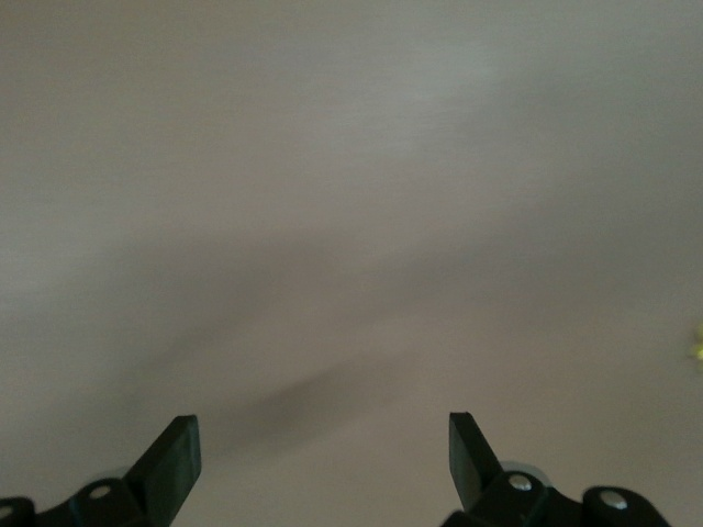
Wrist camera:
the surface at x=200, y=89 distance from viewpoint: 232 mm
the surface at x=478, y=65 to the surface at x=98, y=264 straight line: 247 mm
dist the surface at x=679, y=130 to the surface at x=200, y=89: 293 mm
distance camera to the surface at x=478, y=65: 246 mm
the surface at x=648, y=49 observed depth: 256 mm
